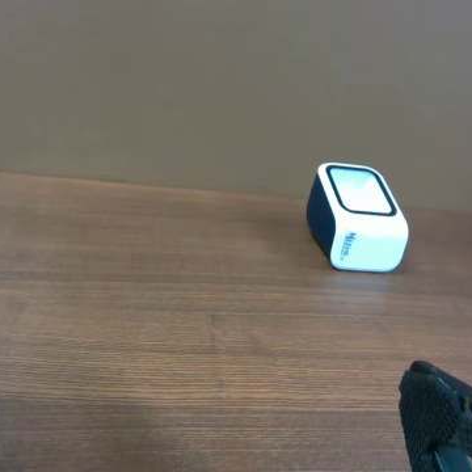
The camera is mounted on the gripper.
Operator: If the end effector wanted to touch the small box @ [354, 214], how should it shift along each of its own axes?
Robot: right 0.185 m; down 0.111 m; forward 0.360 m
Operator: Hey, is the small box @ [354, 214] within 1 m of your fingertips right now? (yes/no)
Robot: yes
